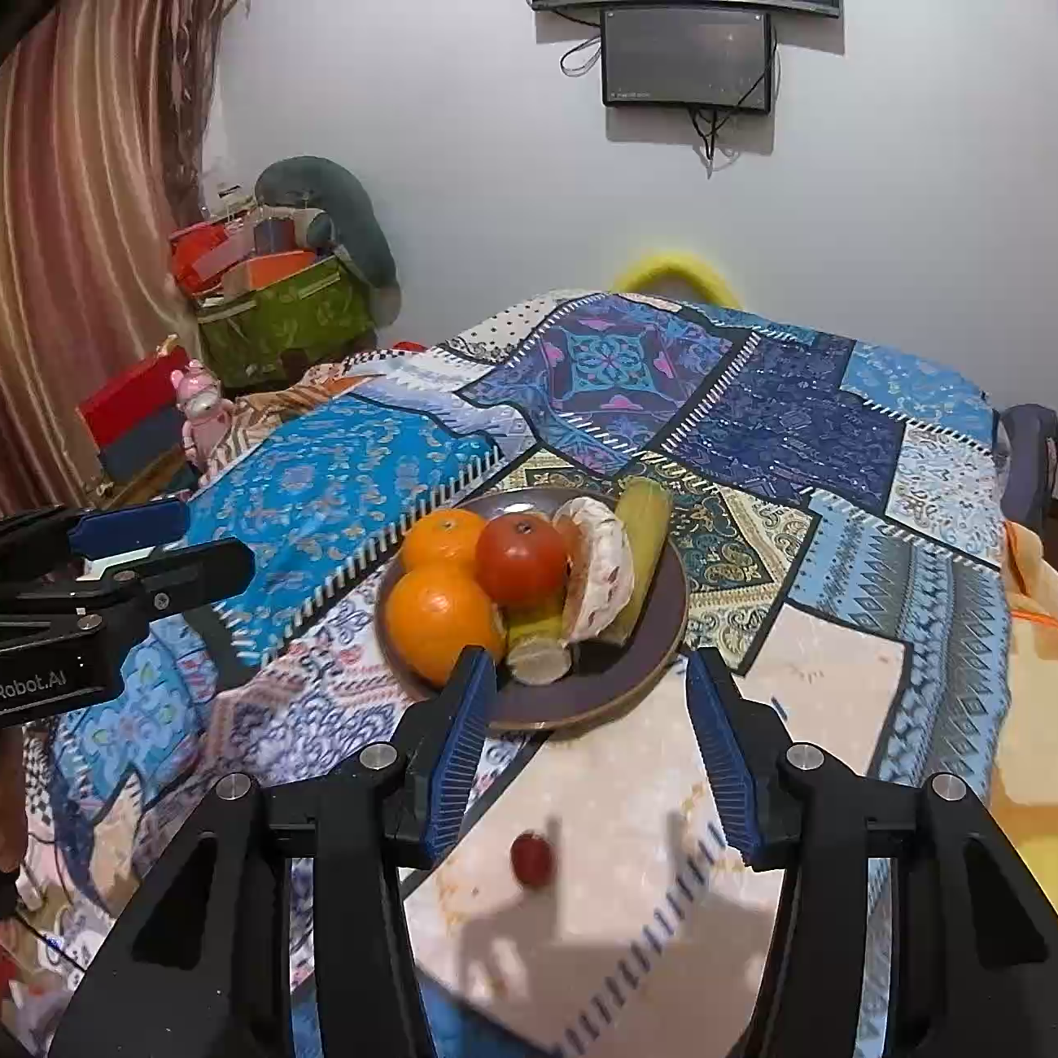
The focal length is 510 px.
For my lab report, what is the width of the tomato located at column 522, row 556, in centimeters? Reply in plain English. From the image, the width of the tomato located at column 522, row 556 is estimated at 4.6 cm.
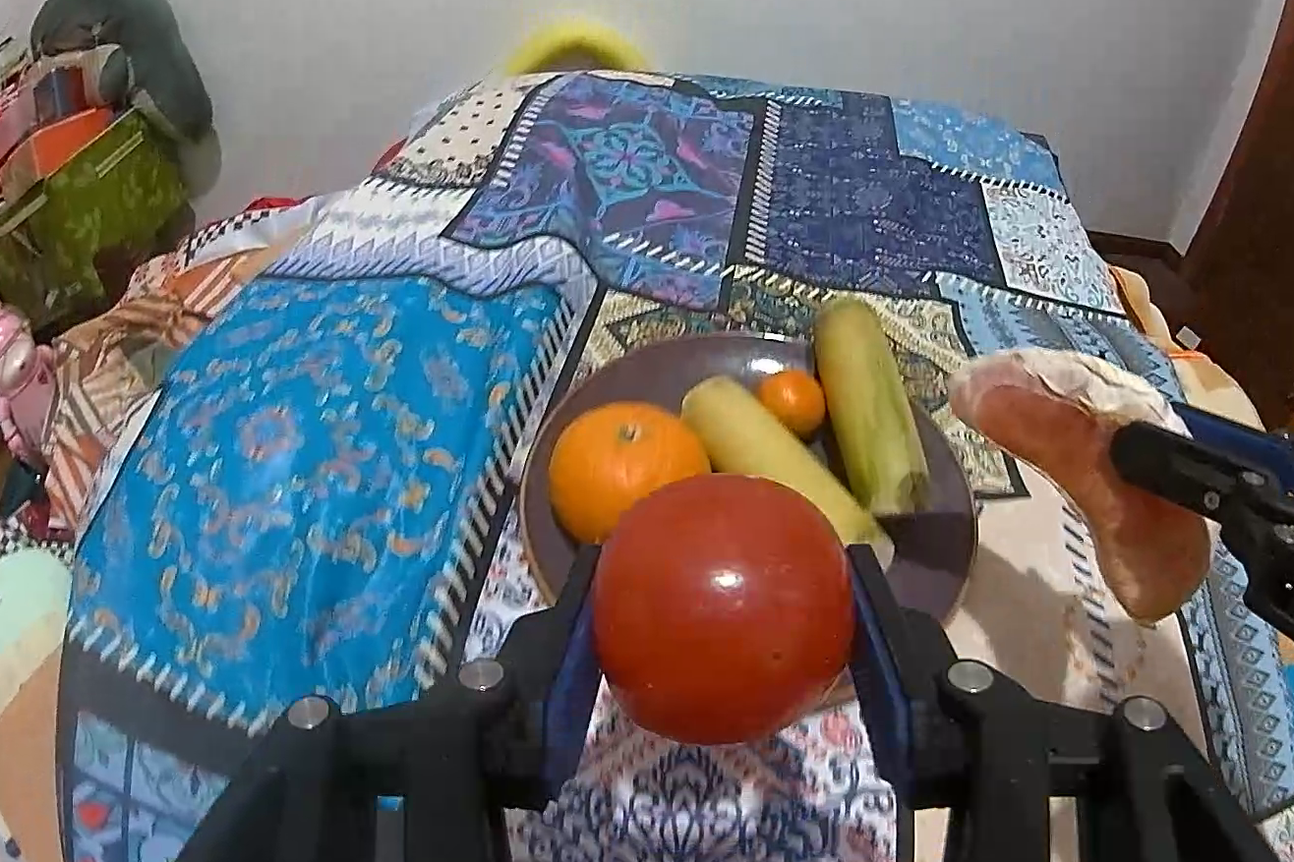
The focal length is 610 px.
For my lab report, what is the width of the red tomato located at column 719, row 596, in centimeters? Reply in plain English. From the image, the width of the red tomato located at column 719, row 596 is estimated at 4.3 cm.
